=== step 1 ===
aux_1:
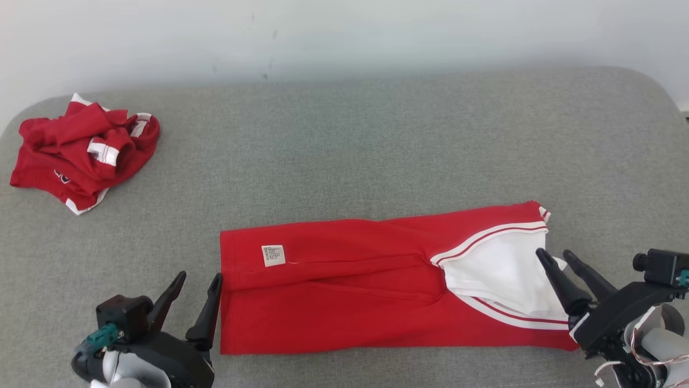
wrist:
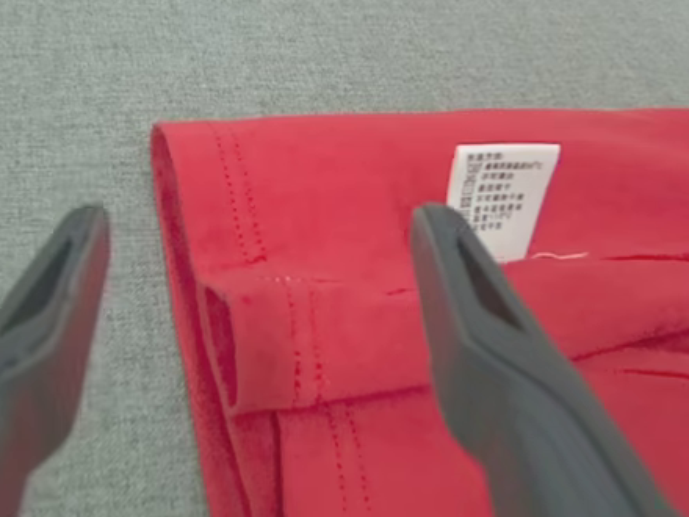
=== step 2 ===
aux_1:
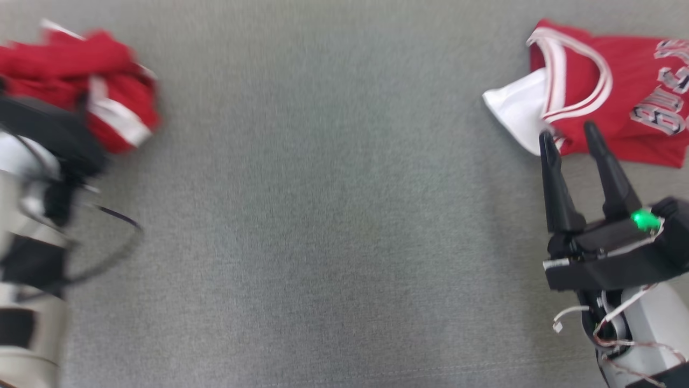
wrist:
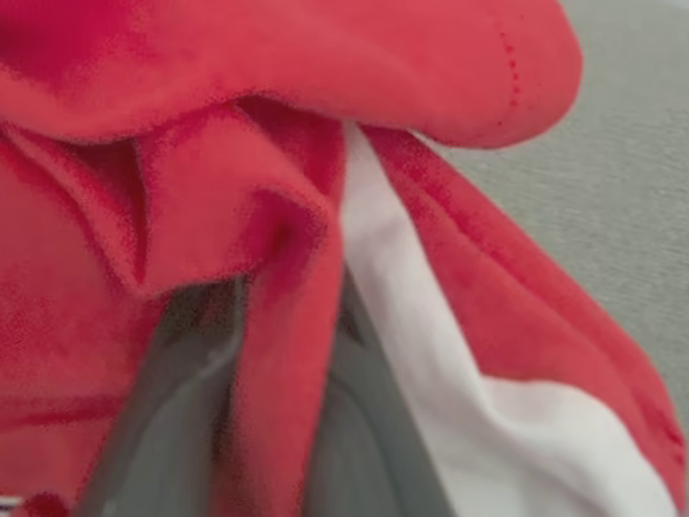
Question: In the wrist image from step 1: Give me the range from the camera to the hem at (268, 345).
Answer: 15.5 cm.

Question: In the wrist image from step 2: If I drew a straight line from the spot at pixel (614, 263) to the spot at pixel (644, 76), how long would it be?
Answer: 9.4 cm.

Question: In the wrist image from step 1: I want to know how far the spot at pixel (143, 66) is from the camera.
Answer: 21.9 cm.

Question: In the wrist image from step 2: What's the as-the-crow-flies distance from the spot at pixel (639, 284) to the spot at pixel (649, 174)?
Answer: 4.6 cm.

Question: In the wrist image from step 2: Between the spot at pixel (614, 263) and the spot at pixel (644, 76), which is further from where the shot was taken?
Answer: The spot at pixel (644, 76).

